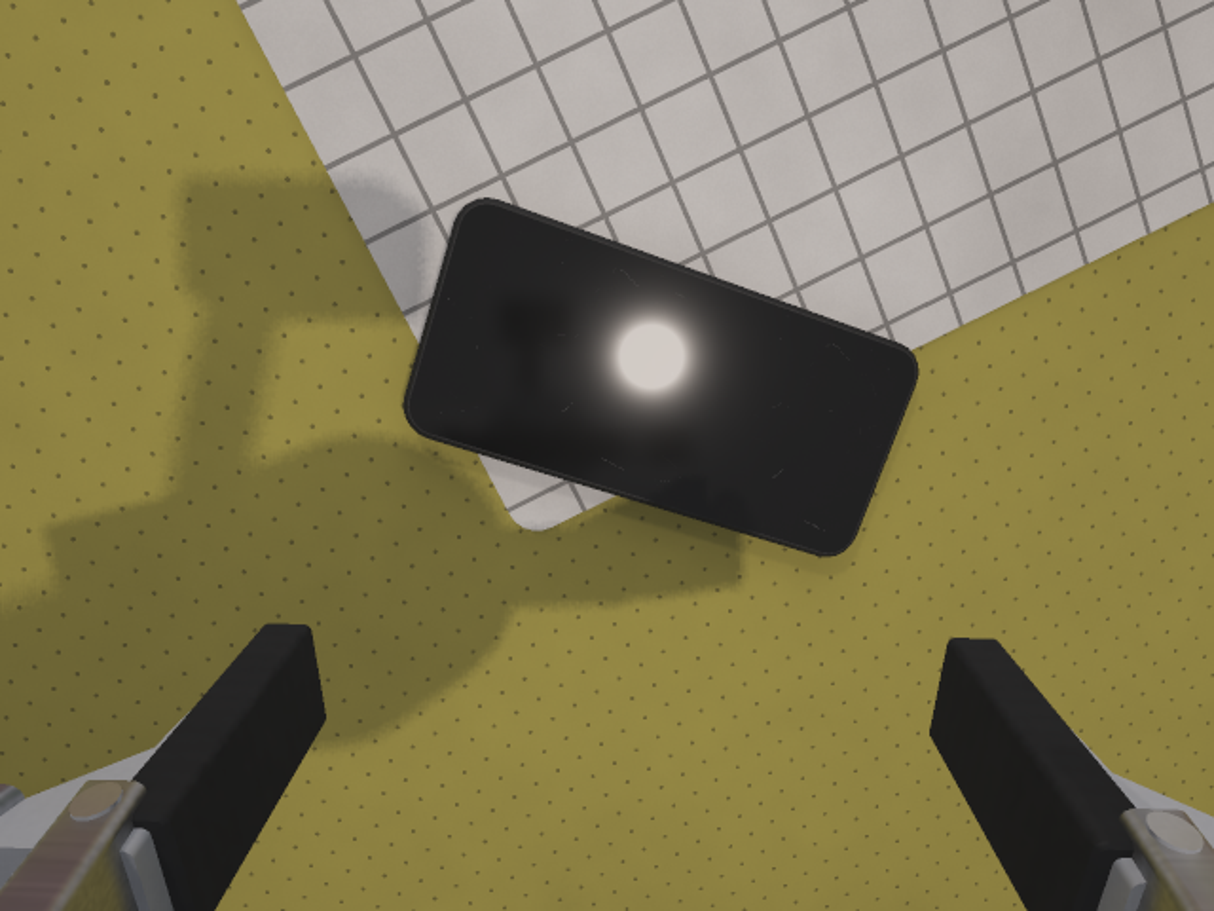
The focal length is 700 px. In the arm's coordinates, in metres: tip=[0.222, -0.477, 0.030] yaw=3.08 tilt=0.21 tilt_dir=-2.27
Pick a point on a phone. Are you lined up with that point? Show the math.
Phone: at (655, 380)
Where the gripper would land: (580, 499)
Offset right in the picture ≈ 0.022 m
Offset up in the picture ≈ 0.037 m
Picture right, in the arm's axes = (cos(yaw), sin(yaw)) = (cos(3.08), sin(3.08)) = (-0.998, 0.062)
Picture up, in the arm's axes = (-sin(yaw), cos(yaw)) = (-0.062, -0.998)
Move = offset right × picture right + offset up × picture up = 0.022 × (-0.998, 0.062) + 0.037 × (-0.062, -0.998) = (-0.024, -0.036) m
New position = tip + move = (0.222, -0.477) + (-0.024, -0.036) = (0.198, -0.513) m
Length of the move = √((-0.024)² + (-0.036)²) = 0.043 m
Lined up (within 0.02 m)? 0.043 ≥ 0.02, so no
